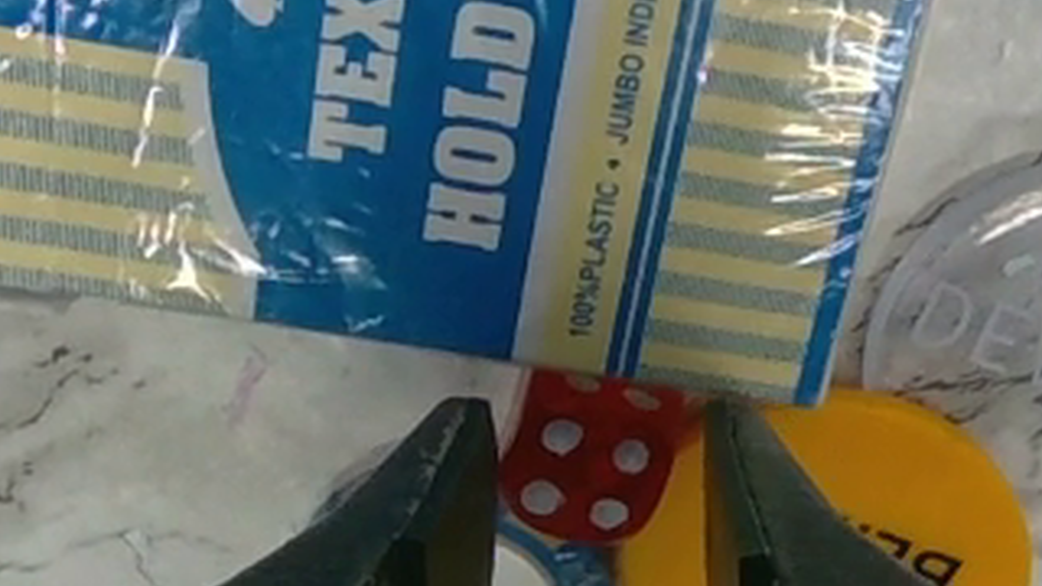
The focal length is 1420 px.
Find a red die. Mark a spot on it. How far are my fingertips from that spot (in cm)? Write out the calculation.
Where the fingertips would meet: at (606, 436), depth ≈ 14.9 cm
Red die: at (594, 428), depth ≈ 15.3 cm
Ahead = object depth − fingertip depth = 15.3 − 14.9 = 0.4 cm
Right of the fingertips ≈ -0.1 cm
Down from the fingertips ≈ 0.0 cm
Total distance = √(ahead² + right² + down²) = √(0.4² + (-0.1)² + 0.0²) = 0.4 cm
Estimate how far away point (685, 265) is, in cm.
13.9
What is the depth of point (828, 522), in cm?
10.6
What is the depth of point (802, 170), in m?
0.14
